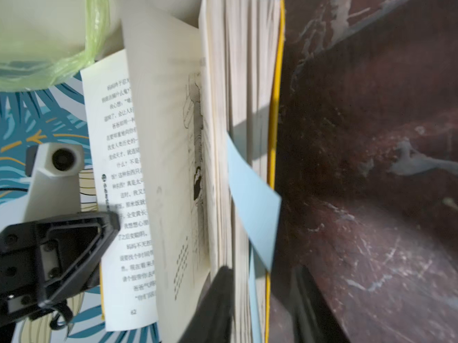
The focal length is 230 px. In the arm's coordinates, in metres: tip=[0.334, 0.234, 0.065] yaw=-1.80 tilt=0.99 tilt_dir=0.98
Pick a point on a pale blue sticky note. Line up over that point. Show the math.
Pale blue sticky note: at (256, 326)
Spot straight below the gripper: (347, 234)
Error right in the picture ~ -0.015 m
Error up in the picture ~ -0.038 m
Picture right, in the arm's axes = (cos(yaw), sin(yaw)) = (cos(-1.80), sin(-1.80)) = (-0.227, -0.974)
Picture up, in the arm's axes = (-sin(yaw), cos(yaw)) = (0.974, -0.227)
Move = error right * picture right + error up * picture up = -0.015 * (-0.227, -0.974) + (-0.038) * (0.974, -0.227) = (-0.034, 0.023) m
New position = tip + move = (0.334, 0.234) + (-0.034, 0.023) = (0.300, 0.257) m
Length of the move = sqrt((-0.034)**2 + 0.023**2) = 0.041 m
Lined up before moving (within 0.02 m)? 0.041 >= 0.02, so no
